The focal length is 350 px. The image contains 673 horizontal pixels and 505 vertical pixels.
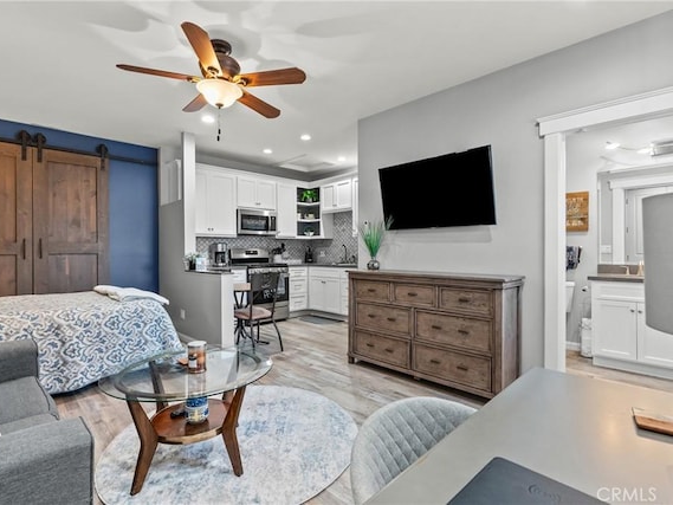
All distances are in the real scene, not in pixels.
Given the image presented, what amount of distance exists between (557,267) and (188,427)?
2.82m

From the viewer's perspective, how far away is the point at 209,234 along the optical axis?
5.35m

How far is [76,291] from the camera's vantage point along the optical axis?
4486mm

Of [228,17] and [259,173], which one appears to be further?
[259,173]

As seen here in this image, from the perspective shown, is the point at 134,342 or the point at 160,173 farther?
the point at 160,173

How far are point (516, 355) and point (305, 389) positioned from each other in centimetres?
177

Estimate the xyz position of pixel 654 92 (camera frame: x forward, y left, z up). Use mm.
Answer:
(2407, -2094, 1054)

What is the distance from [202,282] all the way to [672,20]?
4635 mm

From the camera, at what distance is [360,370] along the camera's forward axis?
353cm

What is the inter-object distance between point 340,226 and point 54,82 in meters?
4.60

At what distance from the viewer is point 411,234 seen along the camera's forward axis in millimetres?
3749

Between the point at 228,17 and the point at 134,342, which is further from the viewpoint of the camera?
the point at 134,342

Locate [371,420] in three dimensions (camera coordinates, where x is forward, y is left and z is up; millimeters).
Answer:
(981, -97, -466)

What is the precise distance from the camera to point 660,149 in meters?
4.09

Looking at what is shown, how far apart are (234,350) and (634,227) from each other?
4.88 metres

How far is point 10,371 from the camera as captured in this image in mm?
1928

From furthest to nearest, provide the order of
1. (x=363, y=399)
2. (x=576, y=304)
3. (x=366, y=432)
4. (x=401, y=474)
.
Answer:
(x=576, y=304) > (x=363, y=399) > (x=366, y=432) > (x=401, y=474)

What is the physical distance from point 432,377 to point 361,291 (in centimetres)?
106

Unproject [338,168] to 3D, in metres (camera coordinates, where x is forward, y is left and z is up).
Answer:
(6.68, -0.03, 1.59)

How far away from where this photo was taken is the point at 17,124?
4044mm

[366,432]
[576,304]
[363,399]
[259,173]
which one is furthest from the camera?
[259,173]

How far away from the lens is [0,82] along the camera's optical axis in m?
3.04

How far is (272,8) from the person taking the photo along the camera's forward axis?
2198 mm
